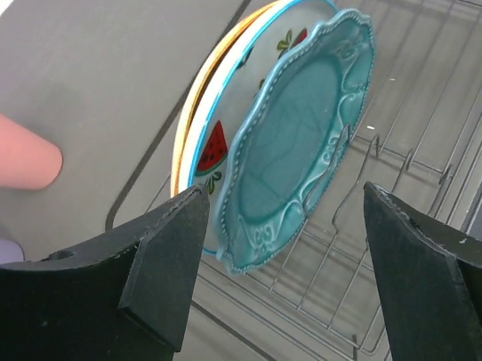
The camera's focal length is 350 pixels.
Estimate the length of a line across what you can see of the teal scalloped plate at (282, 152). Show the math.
True span ≈ 18.1 cm
Edge pixels: (226, 264), (359, 13)
Span in pixels = sqrt((359 - 226)^2 + (264 - 13)^2) = 284 px
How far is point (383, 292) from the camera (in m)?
0.117
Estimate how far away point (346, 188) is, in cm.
35.5
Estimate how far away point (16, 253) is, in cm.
38.8
